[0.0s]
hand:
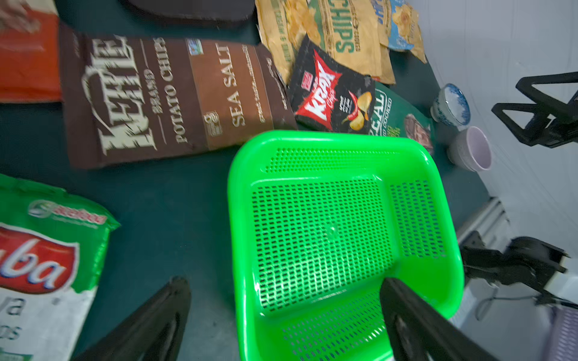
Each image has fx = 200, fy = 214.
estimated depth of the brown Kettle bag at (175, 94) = 27.6 centimetres
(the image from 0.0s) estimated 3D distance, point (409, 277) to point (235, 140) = 38.2 centimetres
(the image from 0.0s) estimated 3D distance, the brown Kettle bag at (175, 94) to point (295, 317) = 33.6 centimetres
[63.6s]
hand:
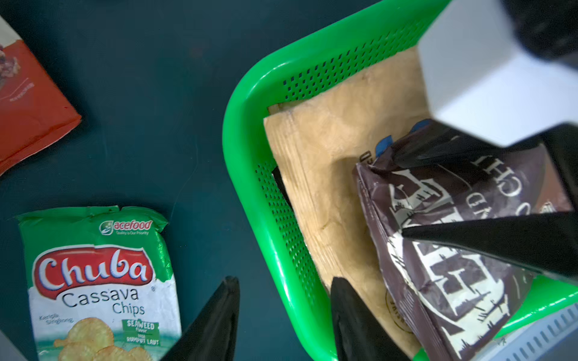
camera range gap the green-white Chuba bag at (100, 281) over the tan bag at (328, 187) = 10.1 centimetres
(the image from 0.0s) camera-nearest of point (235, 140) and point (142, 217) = point (142, 217)
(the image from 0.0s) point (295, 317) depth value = 28.6 centimetres
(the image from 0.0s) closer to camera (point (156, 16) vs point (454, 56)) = point (156, 16)
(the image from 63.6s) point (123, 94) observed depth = 24.2 centimetres
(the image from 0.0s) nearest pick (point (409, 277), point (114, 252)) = point (114, 252)
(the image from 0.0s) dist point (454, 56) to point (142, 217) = 88.6 centimetres
